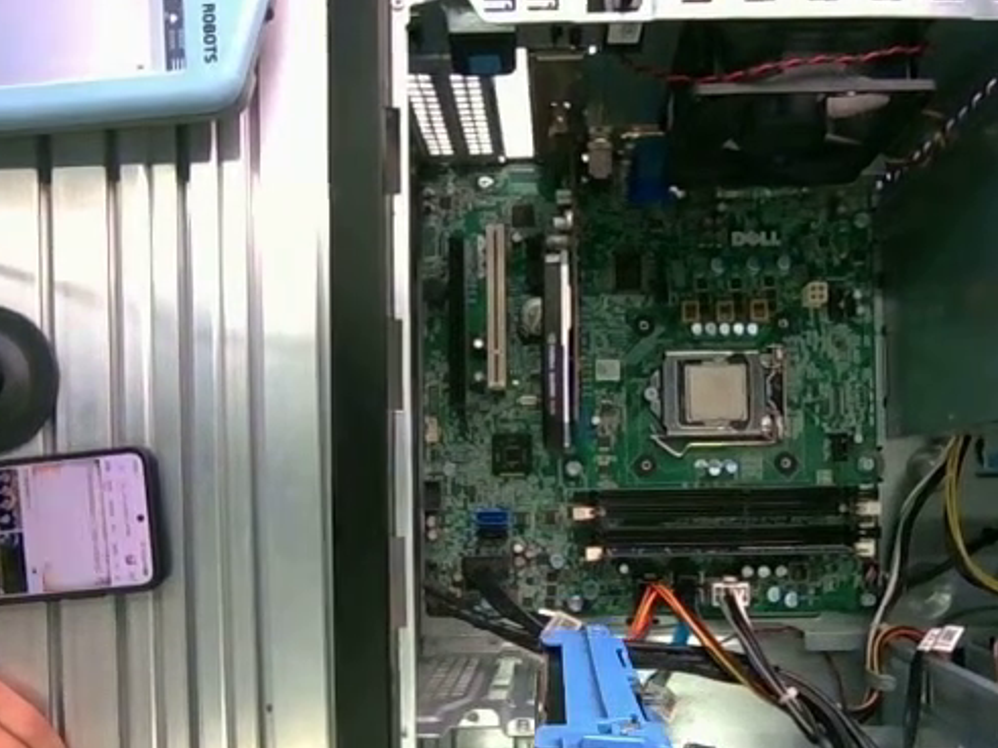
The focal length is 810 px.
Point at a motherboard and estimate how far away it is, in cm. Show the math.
Position in the image: (647, 372)
Edges: (648, 200), (648, 580)
Apparent size = 580 - 200 = 380 px
Real size ≈ 20.3 cm
Distance = focal length × real size / apparent size = 810 × 20.3 / 380 = 43.3 cm
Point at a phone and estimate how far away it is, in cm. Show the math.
Position in the image: (51, 527)
Edges: (20, 463), (34, 600)
Apparent size = √((34 - 20)² + (600 - 463)²) = 138 px
Real size ≈ 7.6 cm
Distance = focal length × real size / apparent size = 810 × 7.6 / 138 = 44.6 cm
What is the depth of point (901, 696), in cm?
38.9
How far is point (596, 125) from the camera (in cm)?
39.0
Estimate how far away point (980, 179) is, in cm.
33.6
